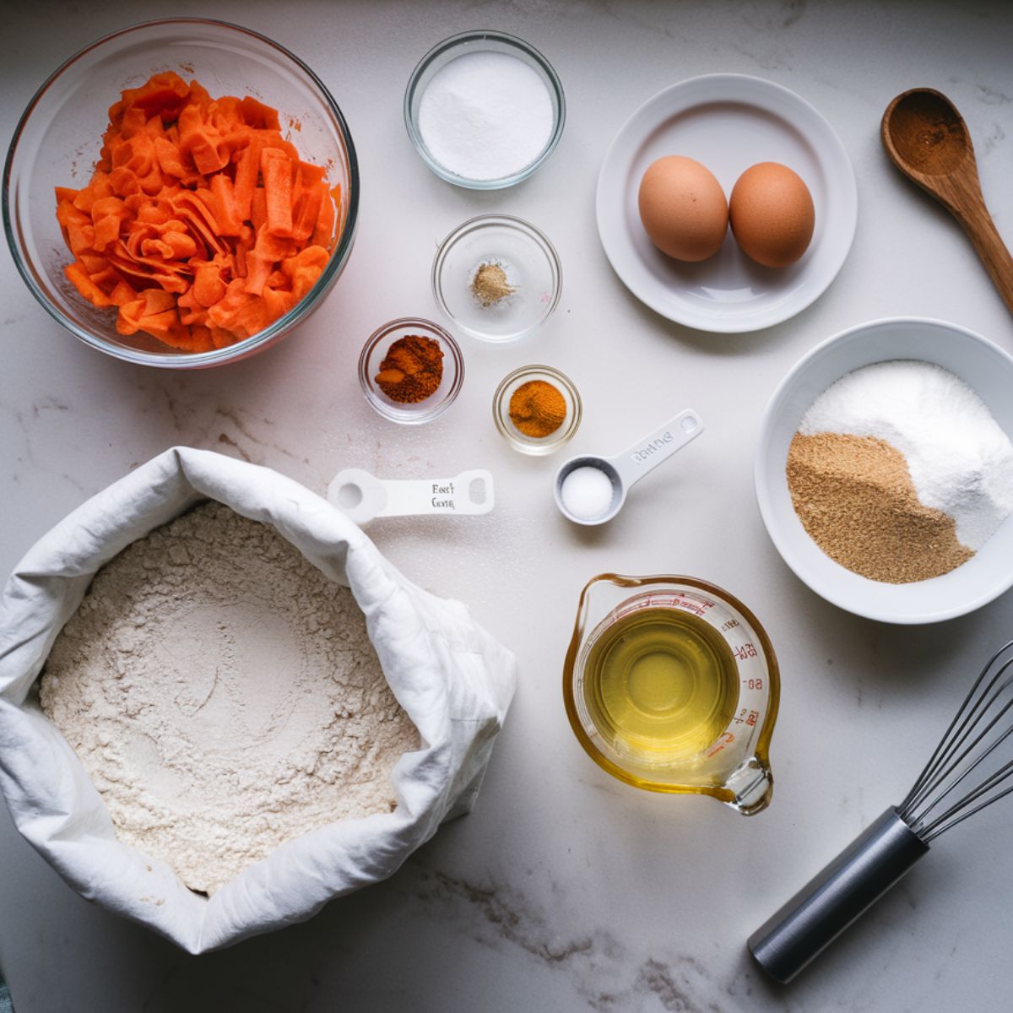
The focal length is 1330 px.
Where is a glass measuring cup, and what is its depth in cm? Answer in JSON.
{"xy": [674, 690], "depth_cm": 73.6}
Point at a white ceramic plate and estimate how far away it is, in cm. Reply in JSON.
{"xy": [728, 151], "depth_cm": 77.1}
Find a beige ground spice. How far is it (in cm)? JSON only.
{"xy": [868, 510], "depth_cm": 73.1}
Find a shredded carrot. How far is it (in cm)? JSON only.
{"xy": [197, 218], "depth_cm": 70.5}
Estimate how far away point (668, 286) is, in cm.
76.3
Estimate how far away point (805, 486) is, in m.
0.738
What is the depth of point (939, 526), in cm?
72.8
